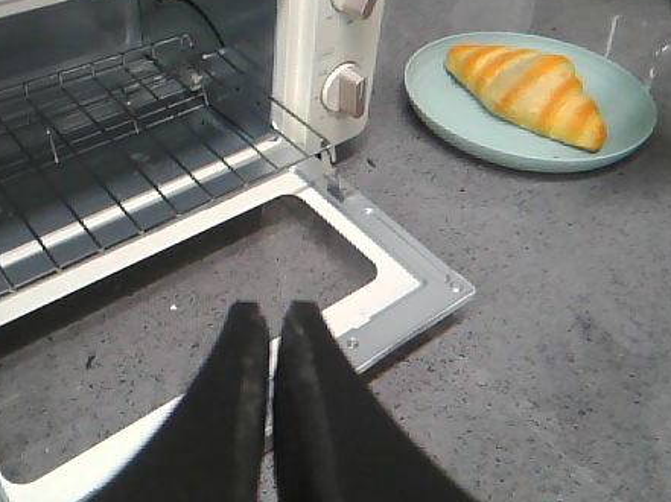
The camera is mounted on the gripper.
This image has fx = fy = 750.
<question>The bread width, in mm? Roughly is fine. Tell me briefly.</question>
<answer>The real width of the bread is roughly 63 millimetres.</answer>
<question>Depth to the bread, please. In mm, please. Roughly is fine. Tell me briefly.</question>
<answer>The camera sees the bread at a depth of 593 millimetres.</answer>
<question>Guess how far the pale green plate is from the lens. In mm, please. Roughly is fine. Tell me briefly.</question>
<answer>Seen from the camera, the pale green plate lies at a depth of 627 millimetres.</answer>
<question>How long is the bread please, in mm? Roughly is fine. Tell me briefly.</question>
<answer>The estimate for the length of the bread is 134 millimetres.</answer>
